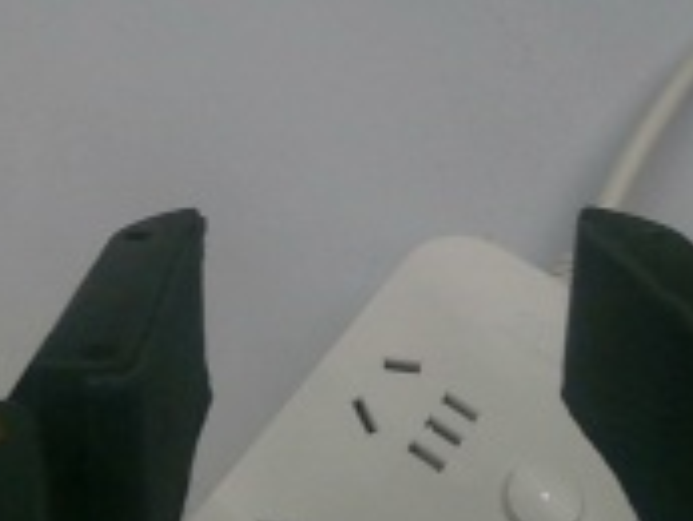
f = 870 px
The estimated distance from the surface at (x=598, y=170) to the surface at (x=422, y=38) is 7.0 centimetres.
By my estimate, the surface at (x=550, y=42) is 28.5 centimetres from the camera.
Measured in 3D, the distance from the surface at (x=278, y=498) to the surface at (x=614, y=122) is 16.5 centimetres.
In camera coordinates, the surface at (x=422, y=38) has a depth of 27.9 centimetres.
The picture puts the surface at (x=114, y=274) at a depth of 8.6 centimetres.
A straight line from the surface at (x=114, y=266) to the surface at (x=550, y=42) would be 22.8 centimetres long.
